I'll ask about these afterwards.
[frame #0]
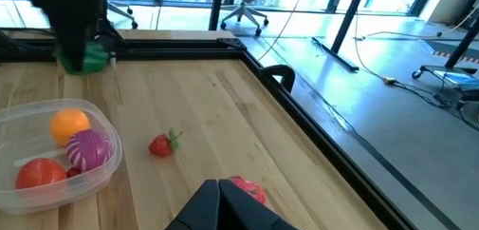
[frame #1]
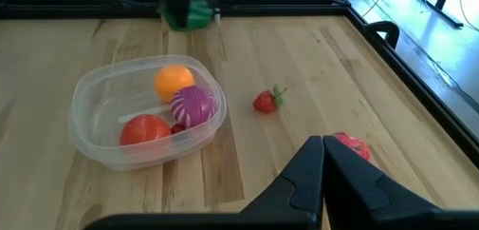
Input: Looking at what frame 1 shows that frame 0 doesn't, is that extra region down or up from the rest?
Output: down
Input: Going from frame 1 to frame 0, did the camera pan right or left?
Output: right
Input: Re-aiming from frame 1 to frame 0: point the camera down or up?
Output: up
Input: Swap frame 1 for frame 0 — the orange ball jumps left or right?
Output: left
